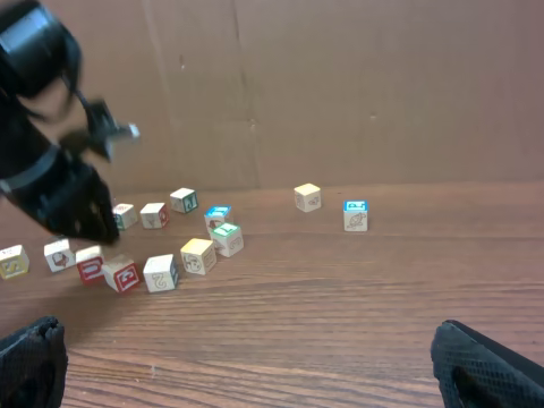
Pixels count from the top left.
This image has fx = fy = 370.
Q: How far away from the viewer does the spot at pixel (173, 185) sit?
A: about 69.6cm
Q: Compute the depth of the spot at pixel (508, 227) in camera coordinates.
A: about 45.8cm
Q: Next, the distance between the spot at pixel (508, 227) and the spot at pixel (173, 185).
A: about 53.6cm
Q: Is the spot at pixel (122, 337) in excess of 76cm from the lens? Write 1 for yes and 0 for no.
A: 0
